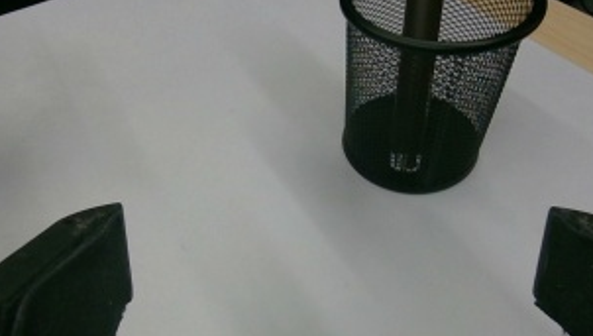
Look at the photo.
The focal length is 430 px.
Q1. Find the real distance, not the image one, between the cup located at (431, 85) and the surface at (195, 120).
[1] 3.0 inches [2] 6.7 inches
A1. [2] 6.7 inches

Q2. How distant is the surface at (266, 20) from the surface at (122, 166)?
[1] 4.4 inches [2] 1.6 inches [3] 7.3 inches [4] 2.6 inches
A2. [3] 7.3 inches

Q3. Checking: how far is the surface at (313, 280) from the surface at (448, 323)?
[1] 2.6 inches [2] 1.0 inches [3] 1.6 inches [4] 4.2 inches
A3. [1] 2.6 inches

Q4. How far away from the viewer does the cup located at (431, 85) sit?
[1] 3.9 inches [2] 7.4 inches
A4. [2] 7.4 inches

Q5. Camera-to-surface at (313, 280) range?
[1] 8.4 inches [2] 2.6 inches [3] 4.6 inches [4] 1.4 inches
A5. [1] 8.4 inches

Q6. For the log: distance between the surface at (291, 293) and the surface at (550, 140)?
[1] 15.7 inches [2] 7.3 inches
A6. [2] 7.3 inches

